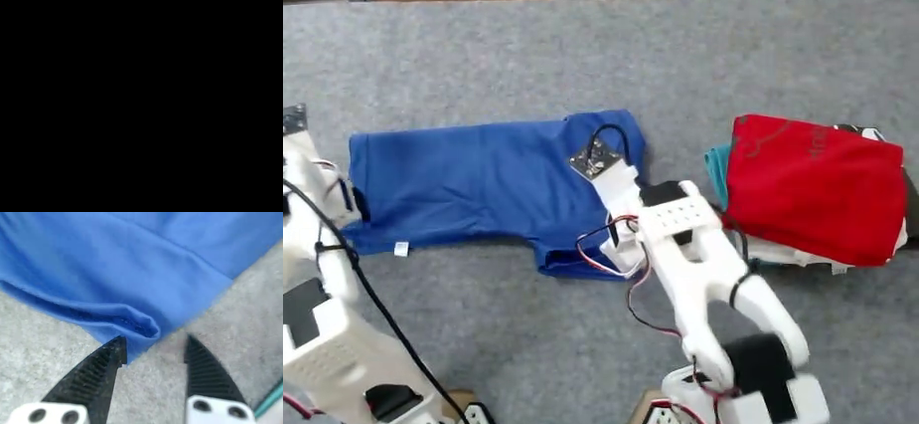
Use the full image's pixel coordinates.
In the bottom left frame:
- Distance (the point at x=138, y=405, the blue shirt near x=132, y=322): 76 millimetres
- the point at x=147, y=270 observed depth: 118 millimetres
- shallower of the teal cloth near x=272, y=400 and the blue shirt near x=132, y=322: the blue shirt
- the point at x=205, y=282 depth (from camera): 122 millimetres
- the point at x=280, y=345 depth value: 142 millimetres
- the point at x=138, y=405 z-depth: 163 millimetres
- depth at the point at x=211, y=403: 76 millimetres
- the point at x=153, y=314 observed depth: 128 millimetres
